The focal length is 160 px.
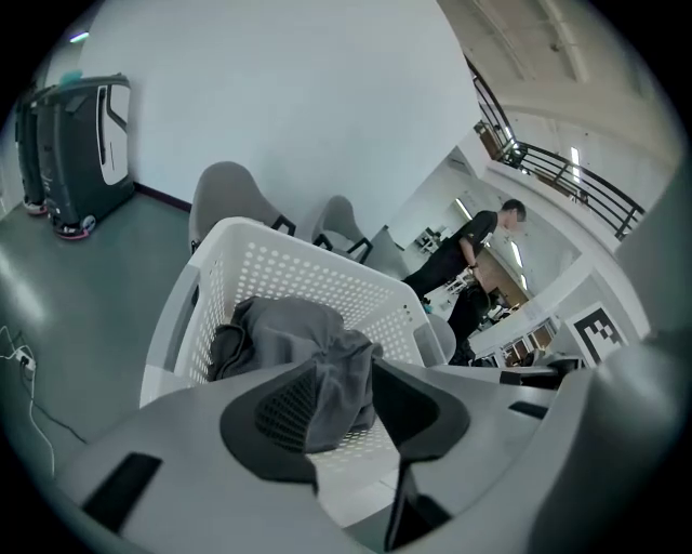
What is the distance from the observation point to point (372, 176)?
1080 mm

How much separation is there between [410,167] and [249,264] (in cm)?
132.7

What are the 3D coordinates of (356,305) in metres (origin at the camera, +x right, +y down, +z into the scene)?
(0.022, 0.055, 0.336)

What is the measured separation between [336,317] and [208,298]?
0.20m

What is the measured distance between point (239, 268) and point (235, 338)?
0.320ft

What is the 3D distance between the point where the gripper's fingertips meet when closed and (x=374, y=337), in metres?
0.28

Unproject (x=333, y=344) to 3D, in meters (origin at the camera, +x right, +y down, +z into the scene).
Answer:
(-0.019, 0.103, 0.246)

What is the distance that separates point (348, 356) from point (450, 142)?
1.55m

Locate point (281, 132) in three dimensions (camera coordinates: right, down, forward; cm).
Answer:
(-39.9, -91.8, 78.1)

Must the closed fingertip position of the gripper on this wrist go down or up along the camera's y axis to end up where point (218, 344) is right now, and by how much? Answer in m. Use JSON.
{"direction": "down", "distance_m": 0.035}

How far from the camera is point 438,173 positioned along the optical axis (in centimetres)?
326.4

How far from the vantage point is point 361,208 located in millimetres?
1261

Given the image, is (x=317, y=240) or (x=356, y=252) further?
(x=356, y=252)

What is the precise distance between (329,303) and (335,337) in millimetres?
72

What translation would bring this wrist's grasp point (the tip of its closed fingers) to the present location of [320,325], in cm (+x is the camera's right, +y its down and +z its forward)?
(-4.5, 1.5, 12.7)

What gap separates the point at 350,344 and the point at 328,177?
1.15 metres

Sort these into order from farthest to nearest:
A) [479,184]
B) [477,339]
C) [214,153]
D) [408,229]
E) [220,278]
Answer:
[408,229] > [479,184] > [477,339] > [214,153] > [220,278]

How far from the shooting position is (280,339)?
173 millimetres

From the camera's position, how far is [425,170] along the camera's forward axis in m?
1.07

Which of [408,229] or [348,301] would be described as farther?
[408,229]

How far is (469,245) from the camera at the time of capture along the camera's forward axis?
1110 millimetres

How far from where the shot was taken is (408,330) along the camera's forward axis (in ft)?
1.01

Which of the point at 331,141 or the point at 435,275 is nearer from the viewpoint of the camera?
the point at 331,141

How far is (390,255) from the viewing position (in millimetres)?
3303

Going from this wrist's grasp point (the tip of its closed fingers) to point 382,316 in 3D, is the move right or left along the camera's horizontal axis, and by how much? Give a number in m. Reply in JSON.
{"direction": "right", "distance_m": 0.075}

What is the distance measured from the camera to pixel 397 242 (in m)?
4.76

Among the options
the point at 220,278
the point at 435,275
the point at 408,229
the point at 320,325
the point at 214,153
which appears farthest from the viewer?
the point at 408,229
